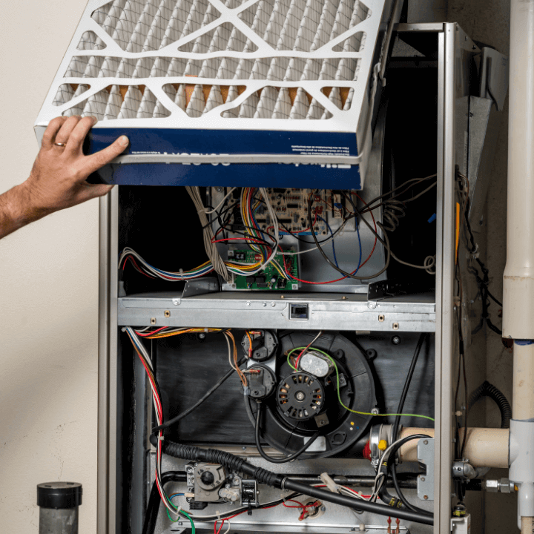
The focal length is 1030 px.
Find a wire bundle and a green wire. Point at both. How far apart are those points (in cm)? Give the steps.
Wire bundle: at (157, 394), depth ≈ 162.4 cm
Green wire: at (339, 394), depth ≈ 160.0 cm
Difference across the image ≈ 28.4 cm
Depth difference = 162.4 - 160.0 = 2.4 cm
Straight-line distance = √(difference across the image² + depth difference²) = √(28.4² + 2.4²) = 28.5 cm
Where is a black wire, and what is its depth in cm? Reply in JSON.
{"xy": [398, 420], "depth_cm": 158.0}
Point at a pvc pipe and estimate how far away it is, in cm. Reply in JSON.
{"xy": [474, 448], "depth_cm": 152.9}
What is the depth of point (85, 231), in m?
1.552
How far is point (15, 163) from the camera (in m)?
1.555
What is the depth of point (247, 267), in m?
1.676
